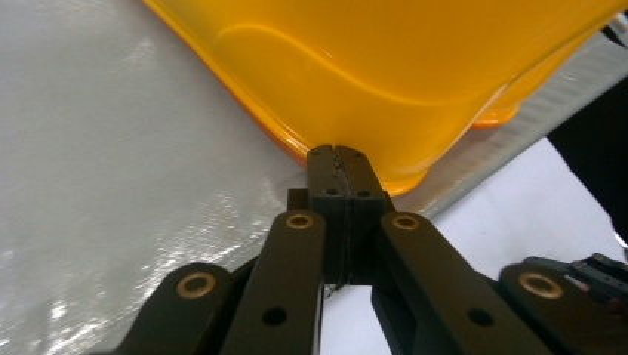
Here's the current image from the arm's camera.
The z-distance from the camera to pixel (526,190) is 0.418m.
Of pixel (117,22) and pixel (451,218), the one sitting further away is pixel (451,218).
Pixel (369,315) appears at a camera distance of 0.295m.
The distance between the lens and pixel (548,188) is 0.432m.
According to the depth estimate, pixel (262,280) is 0.060m from the camera.
